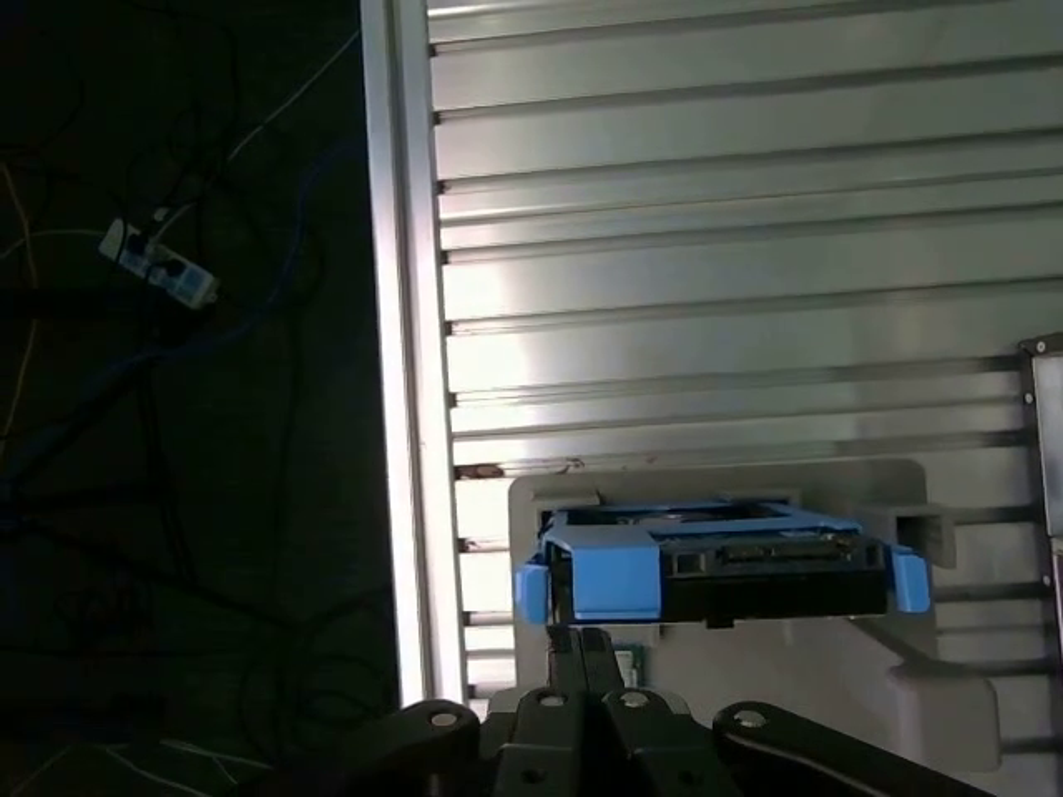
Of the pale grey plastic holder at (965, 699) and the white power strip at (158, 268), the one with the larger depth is the white power strip.
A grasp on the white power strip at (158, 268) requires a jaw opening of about 7.4 cm.
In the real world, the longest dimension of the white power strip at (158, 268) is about 24.4 cm.
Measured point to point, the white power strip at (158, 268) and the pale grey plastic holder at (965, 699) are 135.0 cm apart.
